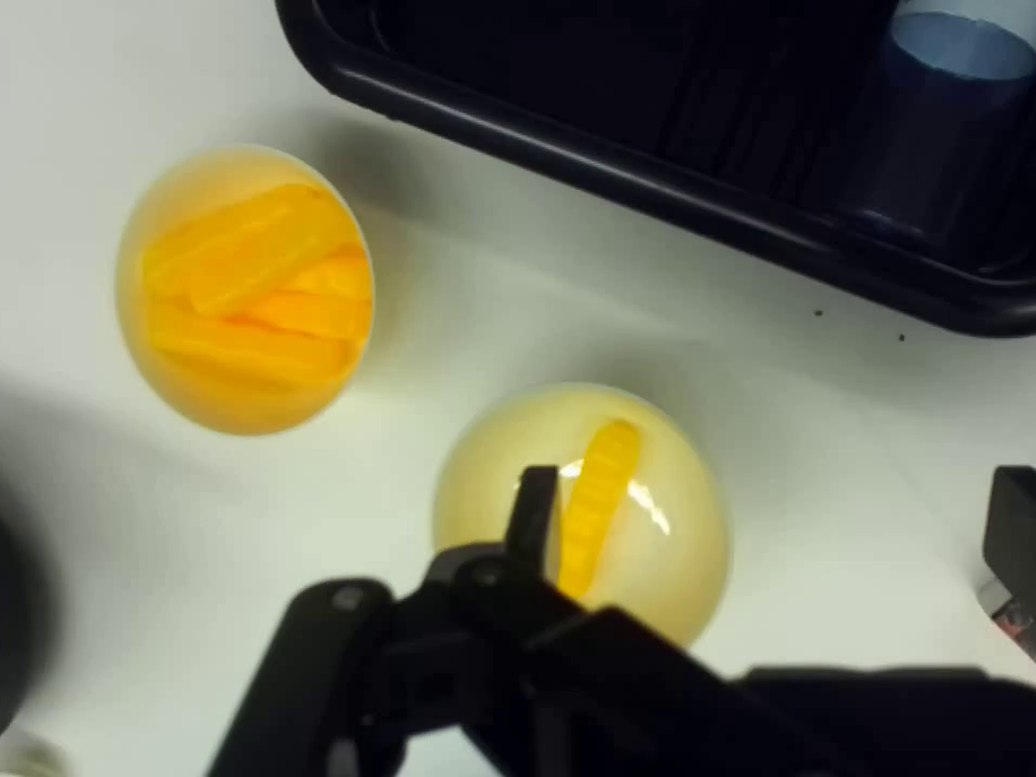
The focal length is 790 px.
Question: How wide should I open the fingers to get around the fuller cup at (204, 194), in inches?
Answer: 3.0 inches

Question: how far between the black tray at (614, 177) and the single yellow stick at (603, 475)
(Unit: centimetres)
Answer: 8.0 centimetres

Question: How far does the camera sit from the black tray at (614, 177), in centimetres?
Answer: 20.3 centimetres

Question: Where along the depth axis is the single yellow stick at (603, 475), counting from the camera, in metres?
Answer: 0.218 metres

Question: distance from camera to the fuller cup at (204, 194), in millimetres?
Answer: 234 millimetres

